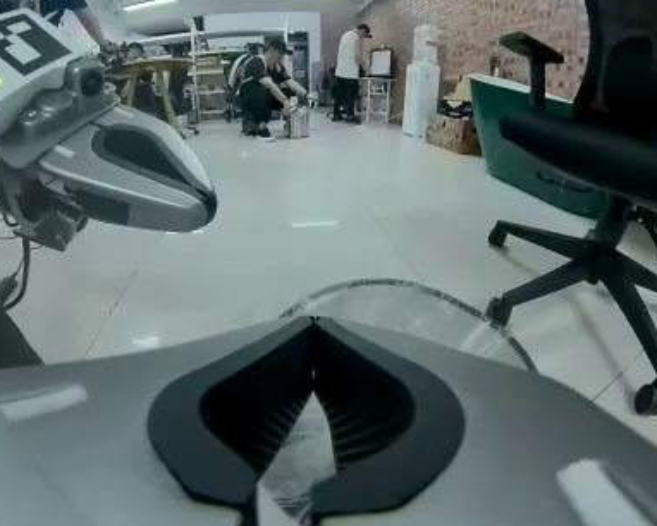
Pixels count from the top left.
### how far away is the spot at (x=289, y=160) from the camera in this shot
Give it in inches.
Estimated at 68.2 inches.

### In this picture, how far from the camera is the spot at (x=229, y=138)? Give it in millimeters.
The spot at (x=229, y=138) sits about 2591 millimeters away.

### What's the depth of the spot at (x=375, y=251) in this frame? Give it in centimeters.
That's 81.6 centimeters.

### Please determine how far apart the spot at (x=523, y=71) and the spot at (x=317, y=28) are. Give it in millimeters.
Roughly 4800 millimeters in a straight line.

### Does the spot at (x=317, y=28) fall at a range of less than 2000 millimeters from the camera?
no

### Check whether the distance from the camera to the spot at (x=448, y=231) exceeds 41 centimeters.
yes

